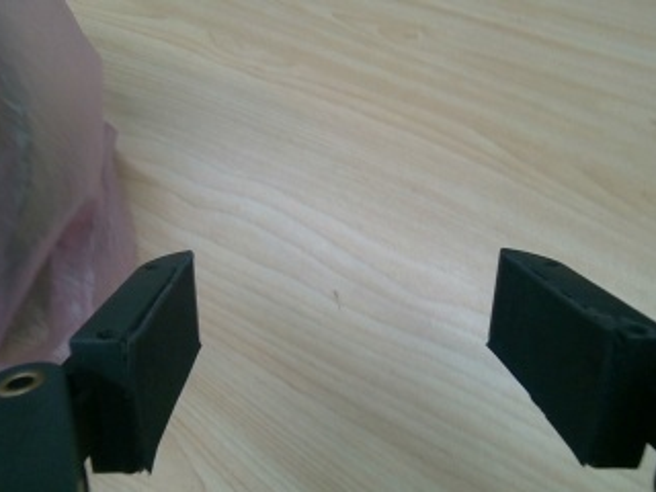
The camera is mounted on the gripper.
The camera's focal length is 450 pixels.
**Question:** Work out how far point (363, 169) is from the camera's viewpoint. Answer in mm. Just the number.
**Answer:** 255

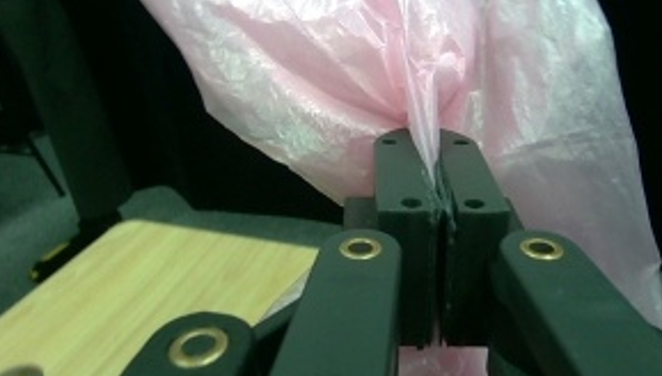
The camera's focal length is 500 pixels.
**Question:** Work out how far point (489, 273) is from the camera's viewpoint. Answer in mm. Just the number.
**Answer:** 81

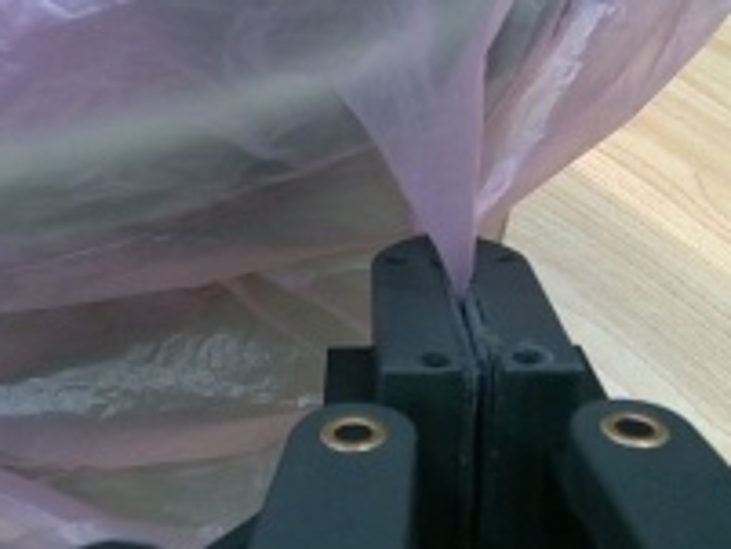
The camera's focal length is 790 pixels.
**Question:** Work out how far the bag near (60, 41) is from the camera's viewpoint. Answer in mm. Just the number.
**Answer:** 90

